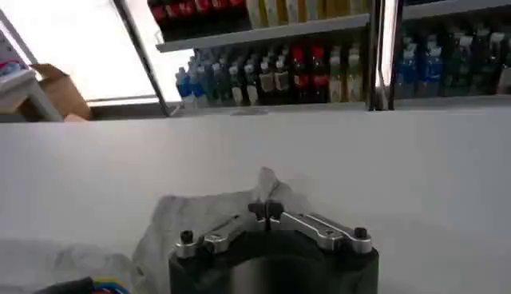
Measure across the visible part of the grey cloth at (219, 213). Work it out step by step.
Actual size ≈ 14.2 cm
Endpoints: (134, 263), (278, 180)
Apparent size = √((278 − 134)² + (263 − 180)²) = 166 px
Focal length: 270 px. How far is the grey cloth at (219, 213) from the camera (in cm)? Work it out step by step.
Distance from the camera = focal length × actual size / apparent size = 270 × 14.2 / 166 = 23.1 cm
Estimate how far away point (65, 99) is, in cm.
217.1
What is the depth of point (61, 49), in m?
2.247
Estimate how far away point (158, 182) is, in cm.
29.8
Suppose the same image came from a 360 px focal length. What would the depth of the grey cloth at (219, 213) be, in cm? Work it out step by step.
Distance from the camera = focal length × actual size / apparent size = 360 × 14.2 / 166 = 30.8 cm
